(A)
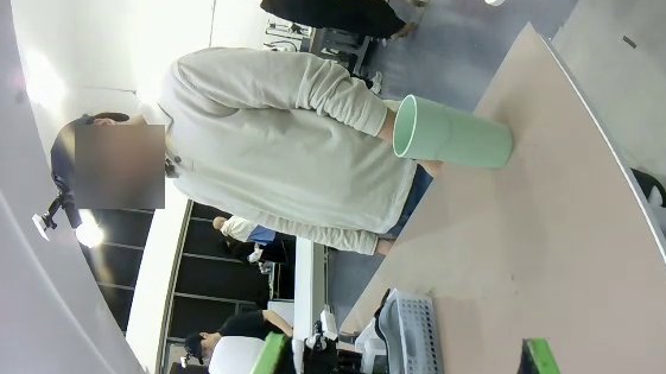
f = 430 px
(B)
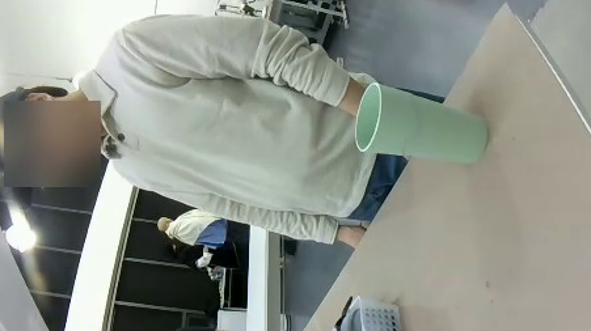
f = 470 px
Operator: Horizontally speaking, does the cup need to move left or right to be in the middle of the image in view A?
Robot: Left
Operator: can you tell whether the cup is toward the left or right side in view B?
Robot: Right
